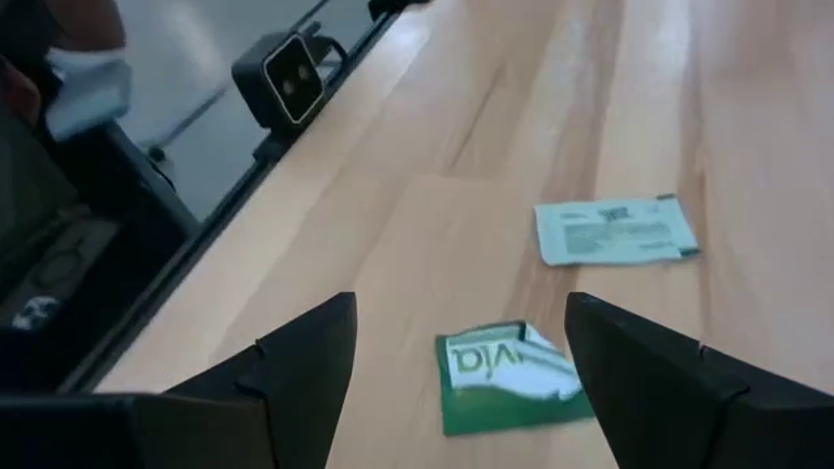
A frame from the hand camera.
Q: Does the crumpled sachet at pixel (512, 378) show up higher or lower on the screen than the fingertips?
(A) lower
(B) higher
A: A
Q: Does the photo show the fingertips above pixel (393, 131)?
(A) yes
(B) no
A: B
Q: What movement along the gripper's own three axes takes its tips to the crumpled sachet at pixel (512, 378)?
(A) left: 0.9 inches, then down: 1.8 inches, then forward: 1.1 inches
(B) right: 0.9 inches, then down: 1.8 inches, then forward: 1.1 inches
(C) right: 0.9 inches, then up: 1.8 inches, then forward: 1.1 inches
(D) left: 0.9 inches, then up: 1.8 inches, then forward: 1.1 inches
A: B
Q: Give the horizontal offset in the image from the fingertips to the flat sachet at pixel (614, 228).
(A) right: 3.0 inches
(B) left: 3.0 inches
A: A
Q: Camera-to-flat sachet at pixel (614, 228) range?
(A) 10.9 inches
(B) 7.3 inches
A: B
